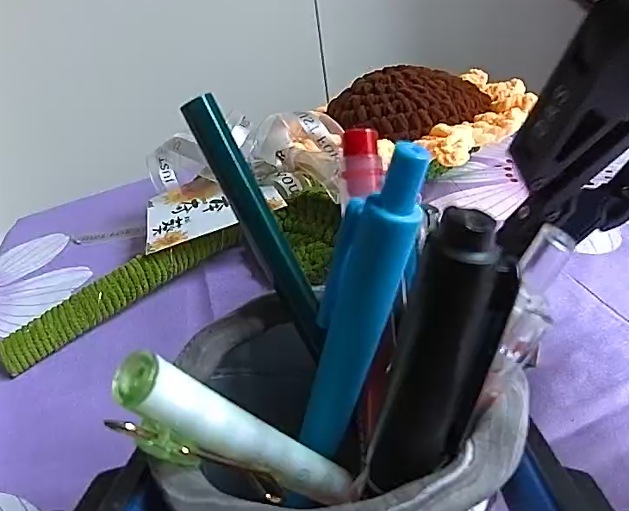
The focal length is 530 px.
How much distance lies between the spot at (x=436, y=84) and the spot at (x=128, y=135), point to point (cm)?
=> approx. 45.4 centimeters
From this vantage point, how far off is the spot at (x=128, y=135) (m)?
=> approx. 0.670 meters
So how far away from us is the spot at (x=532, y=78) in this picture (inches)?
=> approx. 32.6 inches
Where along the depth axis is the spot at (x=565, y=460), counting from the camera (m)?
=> approx. 0.173 meters
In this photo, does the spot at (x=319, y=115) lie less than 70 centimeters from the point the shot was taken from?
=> yes
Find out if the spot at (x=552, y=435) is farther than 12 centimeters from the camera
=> yes
